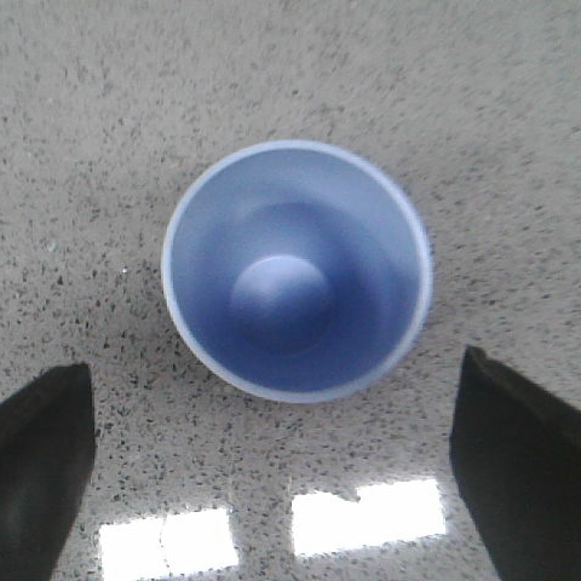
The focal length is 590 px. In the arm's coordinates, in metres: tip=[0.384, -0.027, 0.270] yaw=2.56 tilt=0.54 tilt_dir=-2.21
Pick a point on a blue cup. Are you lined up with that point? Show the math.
Blue cup: at (298, 277)
Spot straight below the gripper: (248, 400)
Error right in the image ≈ 0.021 m
Error up in the image ≈ 0.057 m
Image right, in the arm's axes = (cos(yaw), sin(yaw)) = (cos(2.56), sin(2.56)) = (-0.836, 0.549)
Image up, in the arm's axes = (-sin(yaw), cos(yaw)) = (-0.549, -0.836)
Move = error right × image right + error up × image up = 0.021 × (-0.836, 0.549) + 0.057 × (-0.549, -0.836) = (-0.049, -0.036) m
Goal = tip + move = (0.384, -0.027) + (-0.049, -0.036) = (0.335, -0.063) m
Distance to move = √((-0.049)² + (-0.036)²) = 0.061 m
Lined up (within 0.02 m)? 0.061 ≥ 0.02, so no
